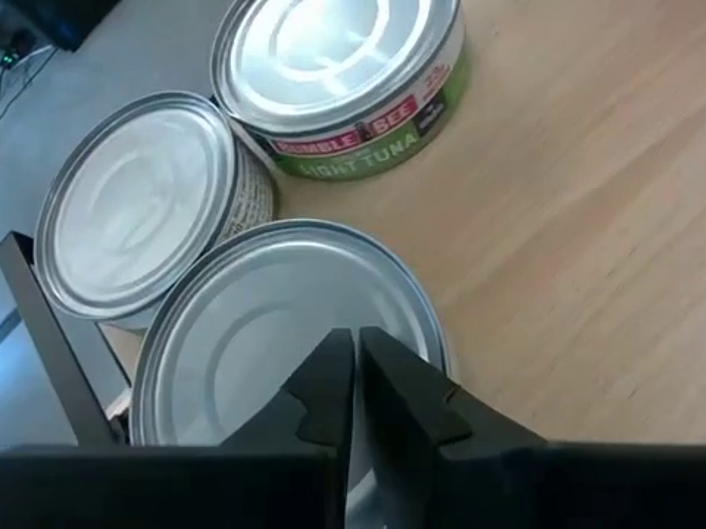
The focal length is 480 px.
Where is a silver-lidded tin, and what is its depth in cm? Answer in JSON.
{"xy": [161, 185], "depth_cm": 15.7}
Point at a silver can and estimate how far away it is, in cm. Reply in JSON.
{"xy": [340, 72], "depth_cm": 14.2}
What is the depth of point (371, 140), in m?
0.146
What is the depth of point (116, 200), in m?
0.163
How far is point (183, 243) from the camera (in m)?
0.145
